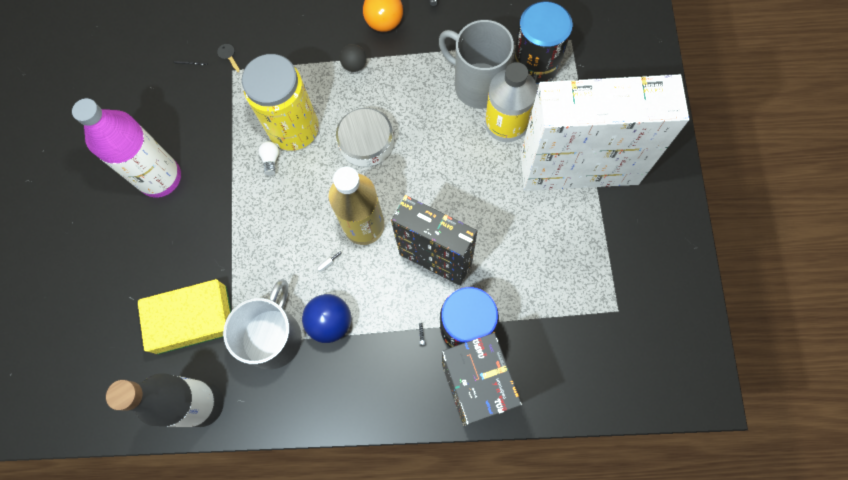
Is the box @ (x=434, y=240) more distant from the camera than 350 millimetres? True or false?
True.
Length of the straight line joining the bottle @ (x=510, y=103) and the mug @ (x=263, y=331)? (in millimetres)
About 467 millimetres.
distance the sponge @ (x=184, y=317) and the spot at pixel (x=846, y=132)
(in millimetres)
About 1617 millimetres.
How far is the mug @ (x=263, y=331) from where the picture was taken? (in millimetres)
About 900 millimetres.
